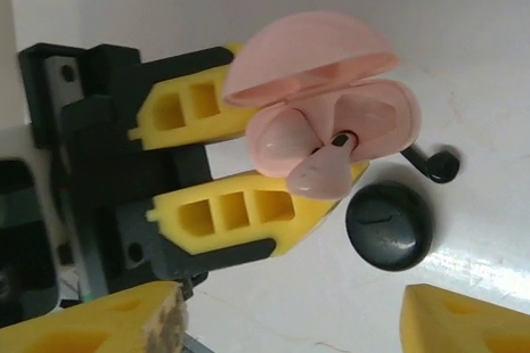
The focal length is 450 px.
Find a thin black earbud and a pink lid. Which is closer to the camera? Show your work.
Thin black earbud: at (441, 166), depth ≈ 22.1 cm
Pink lid: at (309, 52), depth ≈ 10.3 cm
Comparison: 10.3 < 22.1
Closer to the camera: pink lid
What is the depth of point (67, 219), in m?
0.144
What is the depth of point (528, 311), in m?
0.210
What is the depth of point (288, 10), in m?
0.279
